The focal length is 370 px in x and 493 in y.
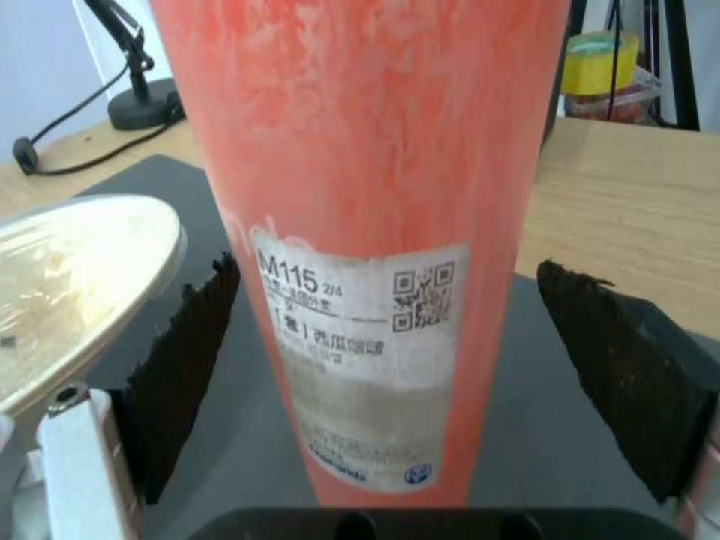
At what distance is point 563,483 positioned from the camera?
0.159 metres

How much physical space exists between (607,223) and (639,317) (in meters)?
0.239

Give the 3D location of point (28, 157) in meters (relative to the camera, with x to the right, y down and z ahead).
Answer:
(-0.458, -0.118, 0.507)

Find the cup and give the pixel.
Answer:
[367,226]

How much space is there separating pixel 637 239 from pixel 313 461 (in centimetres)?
28.1

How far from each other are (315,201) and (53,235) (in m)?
0.259

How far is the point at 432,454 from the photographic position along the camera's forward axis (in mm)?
94

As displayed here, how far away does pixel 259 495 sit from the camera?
15.2 centimetres

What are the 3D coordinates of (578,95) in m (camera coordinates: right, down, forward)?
(0.429, -0.257, 0.712)

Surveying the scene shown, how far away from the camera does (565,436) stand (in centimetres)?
17.4

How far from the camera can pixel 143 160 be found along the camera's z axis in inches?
19.11

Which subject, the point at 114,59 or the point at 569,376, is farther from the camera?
the point at 114,59

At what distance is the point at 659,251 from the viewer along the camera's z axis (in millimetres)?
259

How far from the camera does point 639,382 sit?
0.084m

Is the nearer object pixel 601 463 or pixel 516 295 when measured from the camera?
pixel 601 463

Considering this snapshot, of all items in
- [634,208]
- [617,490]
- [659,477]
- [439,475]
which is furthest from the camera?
[634,208]

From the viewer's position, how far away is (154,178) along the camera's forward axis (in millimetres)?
437

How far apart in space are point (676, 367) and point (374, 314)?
6.4cm
